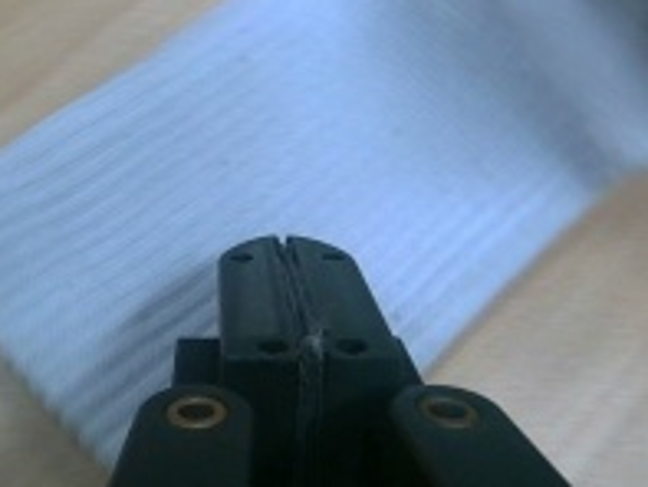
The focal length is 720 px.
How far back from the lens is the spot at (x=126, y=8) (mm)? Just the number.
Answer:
130
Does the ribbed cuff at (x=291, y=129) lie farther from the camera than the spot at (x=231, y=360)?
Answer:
Yes
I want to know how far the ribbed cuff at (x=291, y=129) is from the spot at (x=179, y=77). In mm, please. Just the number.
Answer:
22
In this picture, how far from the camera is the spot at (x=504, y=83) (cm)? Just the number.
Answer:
14.3
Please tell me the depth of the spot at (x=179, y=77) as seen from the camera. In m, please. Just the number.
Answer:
0.127
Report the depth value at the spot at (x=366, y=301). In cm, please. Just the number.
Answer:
9.0
